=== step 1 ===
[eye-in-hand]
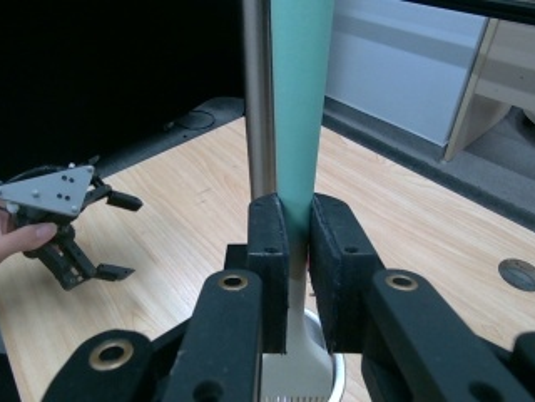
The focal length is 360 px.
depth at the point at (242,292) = 2.6 inches.
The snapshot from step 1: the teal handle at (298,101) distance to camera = 3.1 inches.
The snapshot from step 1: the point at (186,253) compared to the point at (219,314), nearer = The point at (219,314).
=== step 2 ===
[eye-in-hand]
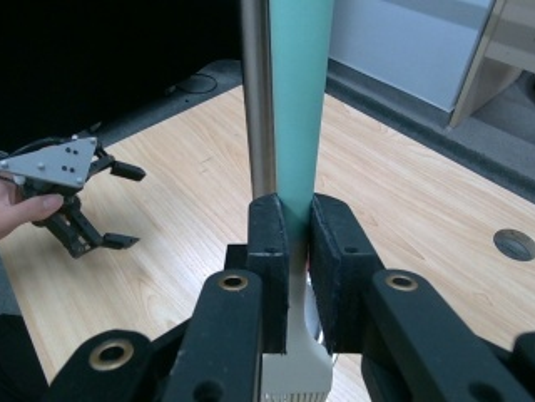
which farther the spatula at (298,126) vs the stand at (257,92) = The stand.
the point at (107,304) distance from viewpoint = 16.7 inches.
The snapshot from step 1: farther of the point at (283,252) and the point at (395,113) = The point at (395,113).
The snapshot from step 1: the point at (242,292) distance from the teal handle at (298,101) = 1.7 inches.
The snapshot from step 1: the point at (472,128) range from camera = 63.8 inches.
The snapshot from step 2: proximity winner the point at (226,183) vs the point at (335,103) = The point at (226,183).
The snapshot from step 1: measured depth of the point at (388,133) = 69.4 inches.
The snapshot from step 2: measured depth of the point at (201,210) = 20.4 inches.
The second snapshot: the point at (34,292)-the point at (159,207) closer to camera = The point at (34,292).
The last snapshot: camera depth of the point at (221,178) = 22.1 inches.
